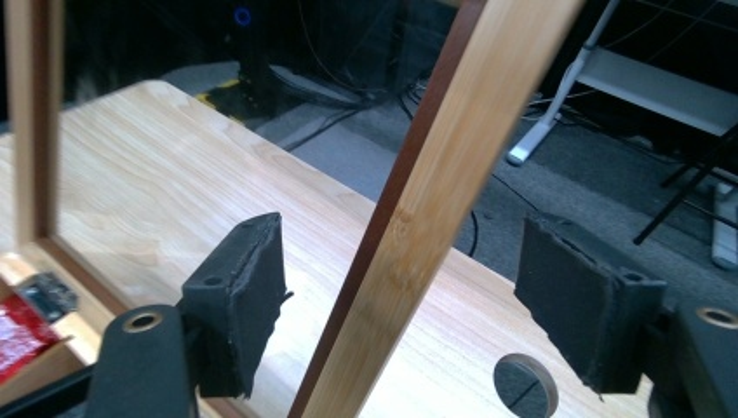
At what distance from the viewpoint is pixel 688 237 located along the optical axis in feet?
4.431

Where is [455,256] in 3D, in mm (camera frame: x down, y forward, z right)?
(46, 364, 83)

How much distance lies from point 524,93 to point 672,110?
1.717 meters

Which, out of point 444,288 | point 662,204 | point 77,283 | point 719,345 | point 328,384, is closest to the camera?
point 719,345

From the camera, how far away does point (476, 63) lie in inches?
3.56

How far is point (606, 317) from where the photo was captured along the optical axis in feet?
0.227

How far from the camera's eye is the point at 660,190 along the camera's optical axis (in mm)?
1517

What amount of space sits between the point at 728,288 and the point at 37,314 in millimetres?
1697

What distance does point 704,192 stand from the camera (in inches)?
59.32

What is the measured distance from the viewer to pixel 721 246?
1297 mm

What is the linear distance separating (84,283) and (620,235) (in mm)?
1524

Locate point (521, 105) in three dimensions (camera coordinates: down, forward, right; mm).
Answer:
(-25, 89, 36)

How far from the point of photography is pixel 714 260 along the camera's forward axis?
1275 millimetres

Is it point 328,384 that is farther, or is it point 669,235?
point 669,235

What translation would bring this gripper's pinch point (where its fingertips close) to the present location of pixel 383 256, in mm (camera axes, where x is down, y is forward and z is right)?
(8, 0, -4)

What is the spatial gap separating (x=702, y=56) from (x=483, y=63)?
1789 mm

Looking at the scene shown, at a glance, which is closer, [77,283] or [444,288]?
[77,283]

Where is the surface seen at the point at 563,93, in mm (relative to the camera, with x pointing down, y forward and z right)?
(-491, 1596, 826)

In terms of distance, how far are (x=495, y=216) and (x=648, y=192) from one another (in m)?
0.716

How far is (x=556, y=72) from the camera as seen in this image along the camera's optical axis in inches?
69.57

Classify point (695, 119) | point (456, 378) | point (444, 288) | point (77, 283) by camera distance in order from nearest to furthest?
1. point (77, 283)
2. point (456, 378)
3. point (444, 288)
4. point (695, 119)

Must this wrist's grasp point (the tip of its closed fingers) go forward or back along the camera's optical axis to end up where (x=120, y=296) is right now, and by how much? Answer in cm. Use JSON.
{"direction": "forward", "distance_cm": 9.0}

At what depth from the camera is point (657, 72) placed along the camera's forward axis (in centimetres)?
145.3

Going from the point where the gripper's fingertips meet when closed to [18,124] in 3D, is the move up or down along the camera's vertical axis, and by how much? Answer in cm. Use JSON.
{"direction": "up", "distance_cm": 5.0}

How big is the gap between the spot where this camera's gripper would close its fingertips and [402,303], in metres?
0.022

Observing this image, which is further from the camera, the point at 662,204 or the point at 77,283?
the point at 662,204

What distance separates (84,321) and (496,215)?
126.5 centimetres
